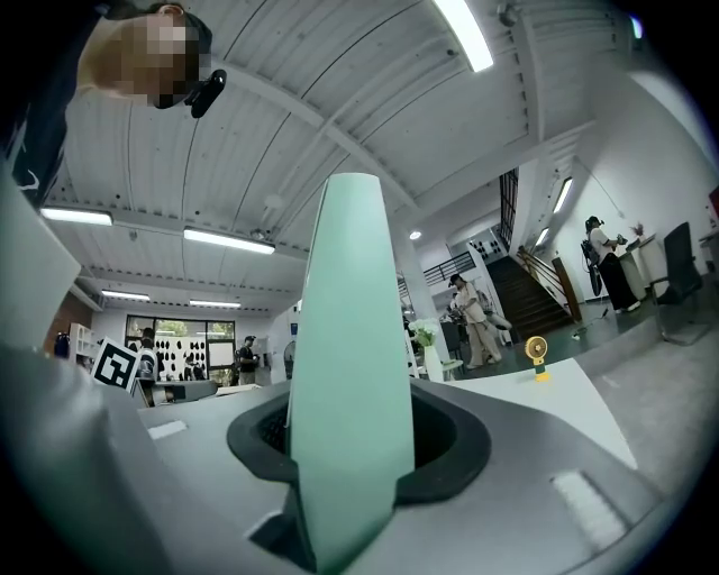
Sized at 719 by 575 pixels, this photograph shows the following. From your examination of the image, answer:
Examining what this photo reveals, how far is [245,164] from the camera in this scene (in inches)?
50.85

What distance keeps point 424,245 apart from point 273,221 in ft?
20.84

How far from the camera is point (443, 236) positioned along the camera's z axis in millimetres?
6430

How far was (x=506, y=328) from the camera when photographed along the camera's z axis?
255.2 cm

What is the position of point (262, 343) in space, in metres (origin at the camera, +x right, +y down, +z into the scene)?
(-3.076, 1.673, 4.875)

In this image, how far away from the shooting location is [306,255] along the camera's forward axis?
2912 millimetres

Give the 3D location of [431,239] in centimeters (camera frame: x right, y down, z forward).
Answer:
(308.9, -215.7, 673.6)

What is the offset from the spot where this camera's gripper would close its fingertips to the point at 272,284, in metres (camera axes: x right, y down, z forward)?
(-2.078, -0.195, 3.735)

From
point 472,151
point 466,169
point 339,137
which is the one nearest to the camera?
point 339,137

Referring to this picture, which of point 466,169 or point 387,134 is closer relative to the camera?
point 387,134

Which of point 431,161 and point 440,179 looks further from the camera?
point 440,179

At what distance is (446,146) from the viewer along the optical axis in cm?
147.2

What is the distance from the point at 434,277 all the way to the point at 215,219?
6.87 m

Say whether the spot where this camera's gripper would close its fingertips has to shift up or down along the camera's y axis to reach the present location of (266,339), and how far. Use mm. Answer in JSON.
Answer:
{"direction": "down", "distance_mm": 1534}

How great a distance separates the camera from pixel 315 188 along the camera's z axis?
179.4 cm

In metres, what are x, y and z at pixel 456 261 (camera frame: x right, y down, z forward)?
(3.762, -1.138, 5.995)

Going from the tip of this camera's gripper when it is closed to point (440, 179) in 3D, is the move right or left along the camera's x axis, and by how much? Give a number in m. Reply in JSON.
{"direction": "right", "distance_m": 1.105}

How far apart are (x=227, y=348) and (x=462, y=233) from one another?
9.54m

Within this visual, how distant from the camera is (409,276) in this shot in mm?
2223

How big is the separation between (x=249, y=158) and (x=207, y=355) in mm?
5831

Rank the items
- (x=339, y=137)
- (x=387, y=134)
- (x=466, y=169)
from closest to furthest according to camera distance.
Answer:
(x=339, y=137)
(x=387, y=134)
(x=466, y=169)

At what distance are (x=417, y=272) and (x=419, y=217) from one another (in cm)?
82.5

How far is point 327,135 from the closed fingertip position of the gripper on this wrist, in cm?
173.0

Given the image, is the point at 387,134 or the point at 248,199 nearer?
the point at 387,134

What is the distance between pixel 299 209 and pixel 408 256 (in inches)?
62.67

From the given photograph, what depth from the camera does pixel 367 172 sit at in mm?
1737

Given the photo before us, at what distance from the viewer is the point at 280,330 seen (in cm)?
543.6
